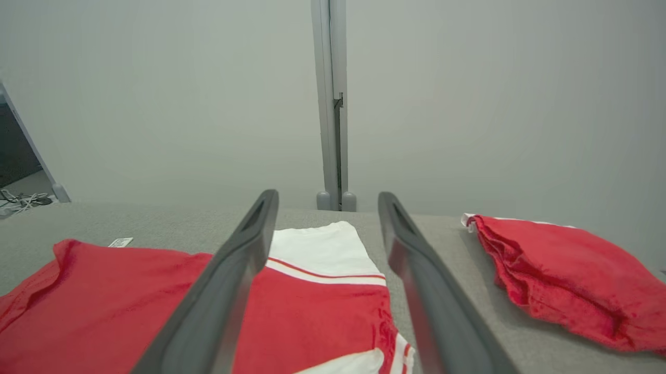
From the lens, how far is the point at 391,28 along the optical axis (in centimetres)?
50.2

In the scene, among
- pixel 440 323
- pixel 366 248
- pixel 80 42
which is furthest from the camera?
pixel 80 42

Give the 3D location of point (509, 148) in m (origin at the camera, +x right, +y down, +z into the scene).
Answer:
(0.402, -0.080, 0.571)

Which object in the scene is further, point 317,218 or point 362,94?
point 362,94

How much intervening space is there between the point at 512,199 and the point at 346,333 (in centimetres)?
60.3

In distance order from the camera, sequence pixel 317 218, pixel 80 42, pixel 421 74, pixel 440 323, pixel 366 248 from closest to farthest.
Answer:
pixel 440 323 < pixel 366 248 < pixel 317 218 < pixel 421 74 < pixel 80 42

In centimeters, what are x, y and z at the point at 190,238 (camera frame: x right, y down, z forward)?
(-19.7, 7.7, 35.6)

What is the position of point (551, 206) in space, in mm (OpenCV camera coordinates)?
(542, 57, 615)

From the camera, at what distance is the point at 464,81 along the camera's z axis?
0.524 metres

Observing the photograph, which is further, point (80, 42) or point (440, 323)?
point (80, 42)

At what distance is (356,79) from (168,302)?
512mm

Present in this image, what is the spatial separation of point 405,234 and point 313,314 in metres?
0.186

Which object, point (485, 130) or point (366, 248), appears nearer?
point (366, 248)

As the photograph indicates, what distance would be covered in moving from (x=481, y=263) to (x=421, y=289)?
0.271 meters

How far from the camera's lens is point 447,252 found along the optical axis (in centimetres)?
30.8

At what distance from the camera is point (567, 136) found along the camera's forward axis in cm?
53.7

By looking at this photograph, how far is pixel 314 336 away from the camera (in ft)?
0.709

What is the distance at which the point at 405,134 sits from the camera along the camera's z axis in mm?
596

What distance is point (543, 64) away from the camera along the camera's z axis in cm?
48.4

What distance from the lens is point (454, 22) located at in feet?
1.573

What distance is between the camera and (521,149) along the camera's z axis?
0.566 m

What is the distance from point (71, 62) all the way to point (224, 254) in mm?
941

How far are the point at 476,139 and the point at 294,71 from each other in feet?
1.434
